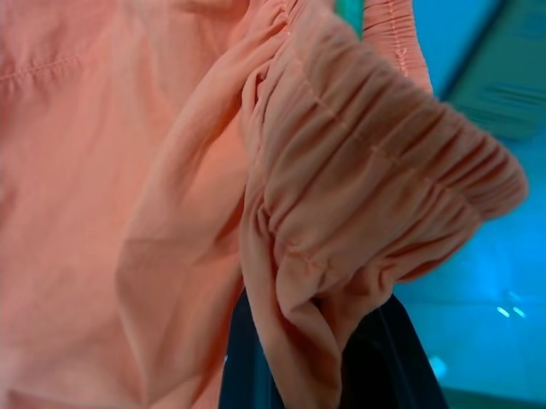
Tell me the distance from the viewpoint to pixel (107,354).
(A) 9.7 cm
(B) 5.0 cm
(A) 9.7 cm
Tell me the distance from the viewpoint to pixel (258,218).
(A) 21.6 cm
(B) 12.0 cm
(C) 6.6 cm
(C) 6.6 cm
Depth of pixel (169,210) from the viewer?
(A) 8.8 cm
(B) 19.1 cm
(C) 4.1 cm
(A) 8.8 cm
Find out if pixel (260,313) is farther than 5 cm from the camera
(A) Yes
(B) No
(A) Yes
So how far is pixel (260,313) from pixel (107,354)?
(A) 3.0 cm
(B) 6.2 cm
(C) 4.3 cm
(B) 6.2 cm
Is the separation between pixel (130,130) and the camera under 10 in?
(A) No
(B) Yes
(B) Yes
